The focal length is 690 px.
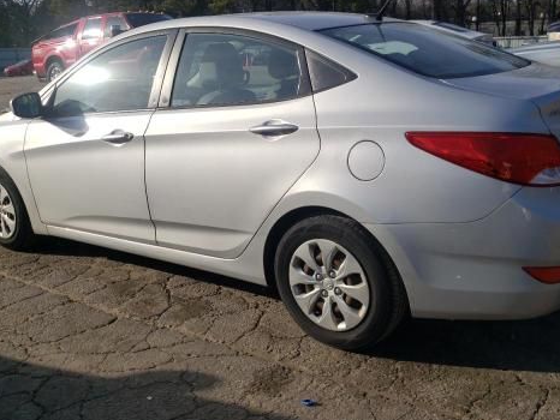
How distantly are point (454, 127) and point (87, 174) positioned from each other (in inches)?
90.7

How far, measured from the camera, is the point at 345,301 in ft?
10.3

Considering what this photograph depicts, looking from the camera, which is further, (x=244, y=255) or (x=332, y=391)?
(x=244, y=255)

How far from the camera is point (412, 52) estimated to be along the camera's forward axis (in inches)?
134

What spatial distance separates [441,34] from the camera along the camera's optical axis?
158 inches

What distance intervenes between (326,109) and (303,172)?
302 mm

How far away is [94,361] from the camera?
329cm

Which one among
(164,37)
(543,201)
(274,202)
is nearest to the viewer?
(543,201)

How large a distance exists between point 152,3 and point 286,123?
63.3 meters

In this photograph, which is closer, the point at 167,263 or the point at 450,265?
the point at 450,265

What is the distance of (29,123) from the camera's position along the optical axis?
453 centimetres

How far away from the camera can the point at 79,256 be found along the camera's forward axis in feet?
15.8

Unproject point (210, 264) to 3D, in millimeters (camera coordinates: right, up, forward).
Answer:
(-371, -293, 3695)

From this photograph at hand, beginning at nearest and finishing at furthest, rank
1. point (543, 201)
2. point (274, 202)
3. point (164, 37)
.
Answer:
point (543, 201) < point (274, 202) < point (164, 37)

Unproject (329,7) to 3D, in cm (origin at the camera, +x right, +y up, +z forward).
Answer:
(430, 1745, 5863)

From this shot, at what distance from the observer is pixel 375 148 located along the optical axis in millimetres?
2934

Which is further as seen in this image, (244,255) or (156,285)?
(156,285)

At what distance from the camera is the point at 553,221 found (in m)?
2.69

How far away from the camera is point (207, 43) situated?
376cm

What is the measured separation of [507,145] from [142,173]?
200cm

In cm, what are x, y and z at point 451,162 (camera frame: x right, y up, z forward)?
(69, 19, 276)

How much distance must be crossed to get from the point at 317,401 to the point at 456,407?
557 mm

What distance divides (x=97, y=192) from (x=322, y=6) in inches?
2233
